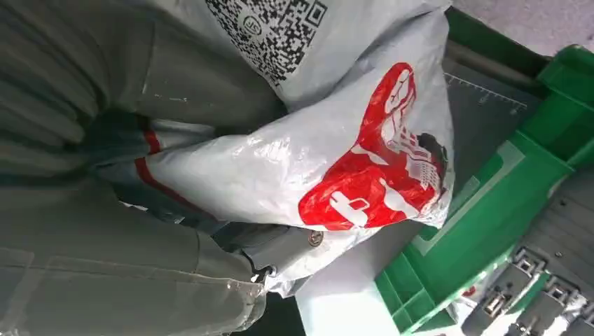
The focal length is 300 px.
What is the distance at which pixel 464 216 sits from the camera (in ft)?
1.317

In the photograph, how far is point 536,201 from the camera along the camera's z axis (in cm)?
33.2

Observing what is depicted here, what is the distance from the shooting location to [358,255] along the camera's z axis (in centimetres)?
44.8

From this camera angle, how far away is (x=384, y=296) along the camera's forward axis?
0.493 m
